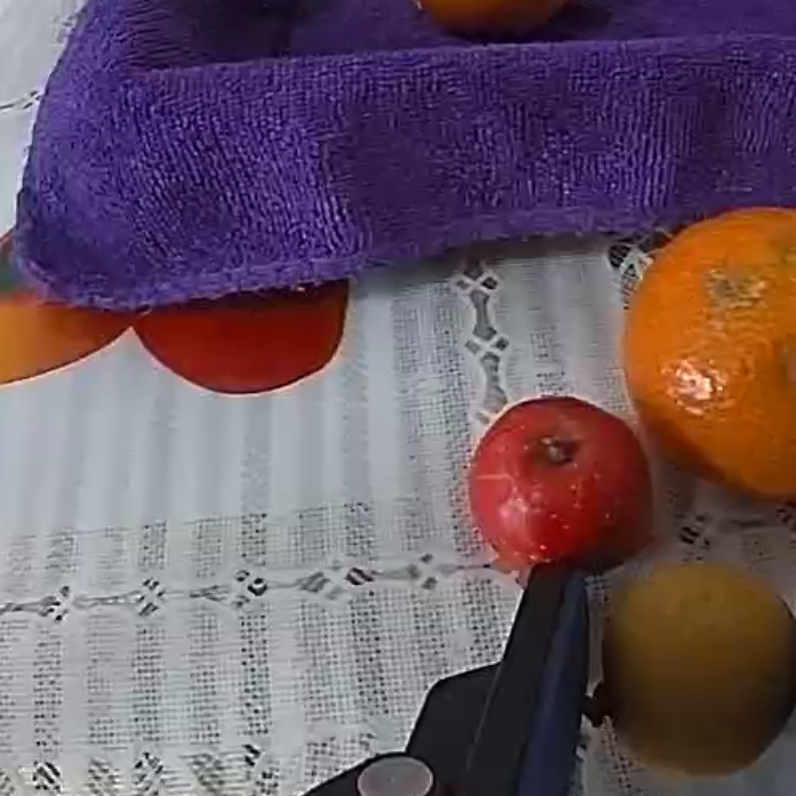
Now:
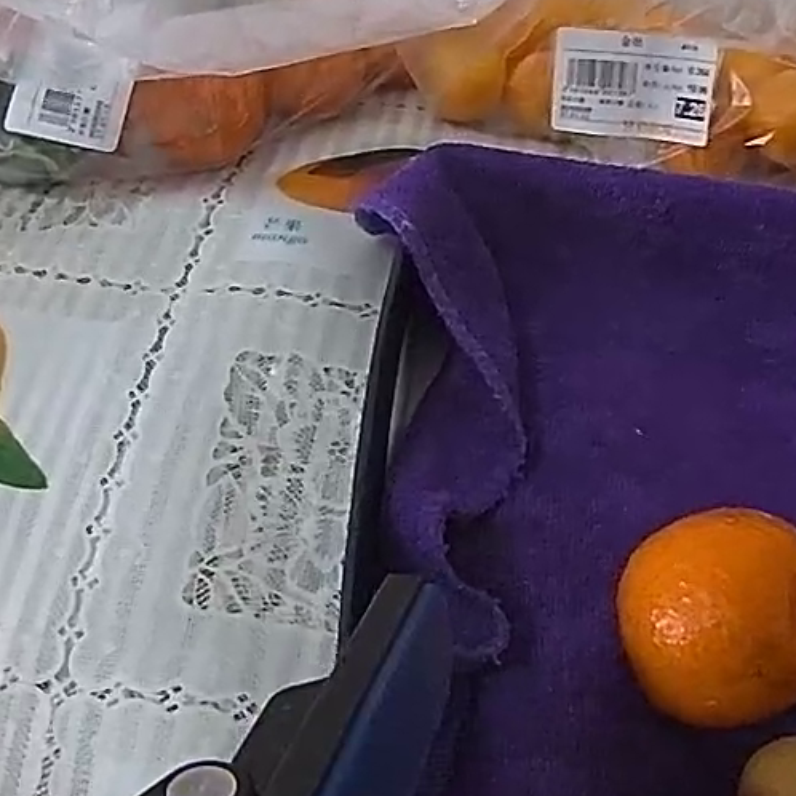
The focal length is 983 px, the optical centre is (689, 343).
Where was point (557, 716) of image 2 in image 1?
[357, 43]
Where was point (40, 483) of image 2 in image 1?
out of view
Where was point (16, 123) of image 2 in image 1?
out of view
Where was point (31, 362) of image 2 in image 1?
out of view
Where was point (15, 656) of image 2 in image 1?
out of view
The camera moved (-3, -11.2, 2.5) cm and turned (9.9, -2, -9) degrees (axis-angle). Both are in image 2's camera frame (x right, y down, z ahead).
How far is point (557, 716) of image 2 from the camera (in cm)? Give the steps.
Match in image 1: (357, 43)
Lens distortion: too large to triangulate
Estimated depth: about 18.0 cm
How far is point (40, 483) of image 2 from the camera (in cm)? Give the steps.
Match in image 1: out of view, so can't triangulate
Estimated depth: about 19.0 cm
